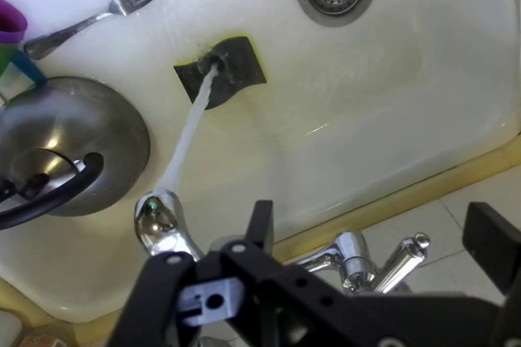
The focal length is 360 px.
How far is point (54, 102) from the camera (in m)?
0.462
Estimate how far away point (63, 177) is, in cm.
44.4
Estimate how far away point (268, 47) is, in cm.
52.0
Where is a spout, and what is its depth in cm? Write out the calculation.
Location: (162, 233)
Endpoints: (140, 241), (184, 221)
Size in pixels = sqrt((184 - 140)**2 + (241 - 221)**2) = 48 px
Real size ~ 2.7 cm
Distance = focal length * real size / size in pixels = 360 * 2.7 / 48 = 20.3 cm
